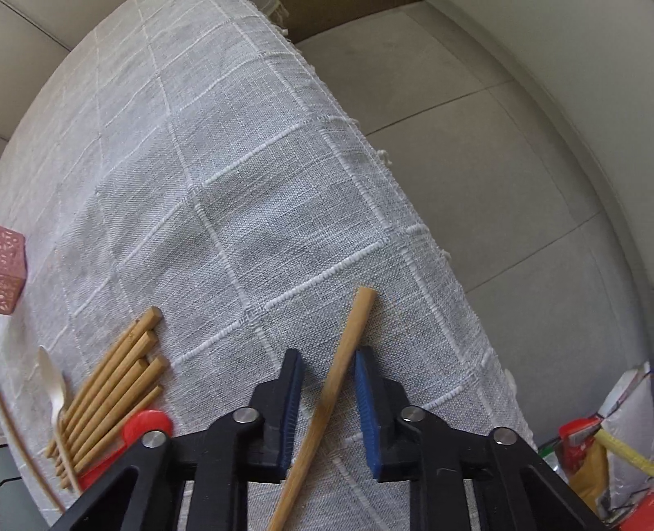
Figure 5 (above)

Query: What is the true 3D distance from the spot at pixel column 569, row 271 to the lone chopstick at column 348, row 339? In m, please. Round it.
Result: 0.46 m.
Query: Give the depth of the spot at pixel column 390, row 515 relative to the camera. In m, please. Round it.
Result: 0.11 m.
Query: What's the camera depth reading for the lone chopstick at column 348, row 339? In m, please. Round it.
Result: 0.12 m.
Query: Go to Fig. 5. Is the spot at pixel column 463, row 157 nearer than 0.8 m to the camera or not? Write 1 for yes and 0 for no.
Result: 1
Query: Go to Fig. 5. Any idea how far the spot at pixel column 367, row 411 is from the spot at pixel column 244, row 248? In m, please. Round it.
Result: 0.09 m.
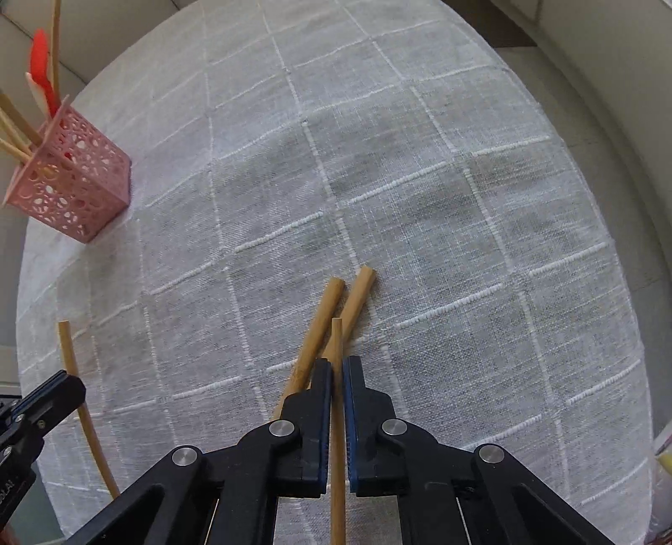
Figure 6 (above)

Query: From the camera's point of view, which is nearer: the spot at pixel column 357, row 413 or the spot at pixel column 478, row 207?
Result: The spot at pixel column 357, row 413.
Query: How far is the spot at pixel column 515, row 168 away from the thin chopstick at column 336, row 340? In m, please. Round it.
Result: 0.13 m.
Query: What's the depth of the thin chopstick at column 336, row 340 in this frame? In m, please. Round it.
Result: 0.14 m.
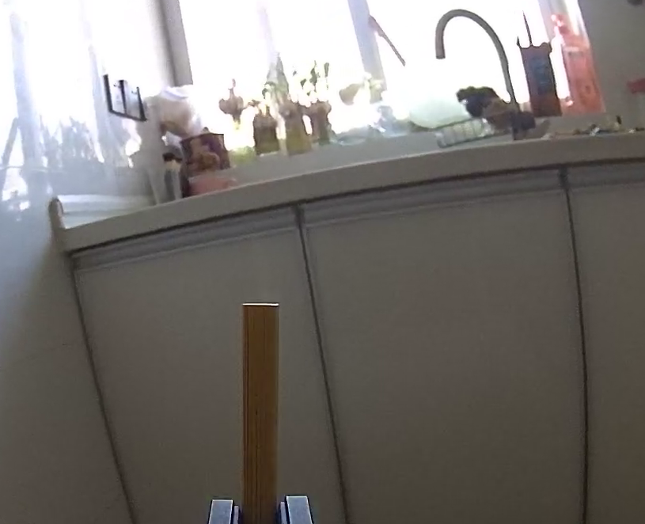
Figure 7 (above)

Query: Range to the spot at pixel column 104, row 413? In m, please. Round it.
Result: 0.93 m.
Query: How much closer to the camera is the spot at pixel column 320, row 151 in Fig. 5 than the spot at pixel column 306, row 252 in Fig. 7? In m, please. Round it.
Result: 0.73 m.
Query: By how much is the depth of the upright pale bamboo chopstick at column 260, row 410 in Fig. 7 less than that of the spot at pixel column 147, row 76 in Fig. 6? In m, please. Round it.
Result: 0.17 m.
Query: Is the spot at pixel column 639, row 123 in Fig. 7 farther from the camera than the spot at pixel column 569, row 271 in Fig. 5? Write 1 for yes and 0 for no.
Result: 1
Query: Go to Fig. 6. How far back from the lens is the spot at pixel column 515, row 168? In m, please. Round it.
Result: 0.14 m.
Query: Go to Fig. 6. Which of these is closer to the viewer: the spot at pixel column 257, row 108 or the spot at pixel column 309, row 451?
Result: The spot at pixel column 309, row 451.
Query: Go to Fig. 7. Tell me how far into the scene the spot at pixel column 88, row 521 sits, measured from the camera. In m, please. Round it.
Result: 0.81 m.
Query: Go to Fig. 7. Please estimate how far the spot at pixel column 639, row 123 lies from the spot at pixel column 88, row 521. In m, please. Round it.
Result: 1.44 m.
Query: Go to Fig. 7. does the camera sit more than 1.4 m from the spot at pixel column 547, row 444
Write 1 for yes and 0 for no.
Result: 0
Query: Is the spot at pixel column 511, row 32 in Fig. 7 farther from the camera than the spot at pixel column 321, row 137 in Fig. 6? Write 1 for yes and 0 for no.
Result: 1
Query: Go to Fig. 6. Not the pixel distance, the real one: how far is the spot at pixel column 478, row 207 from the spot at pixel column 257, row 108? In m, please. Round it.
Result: 0.17 m.
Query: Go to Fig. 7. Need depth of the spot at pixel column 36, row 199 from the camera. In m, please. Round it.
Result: 0.86 m.
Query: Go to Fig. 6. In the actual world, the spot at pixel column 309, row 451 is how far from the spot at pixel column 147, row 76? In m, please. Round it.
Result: 0.41 m.
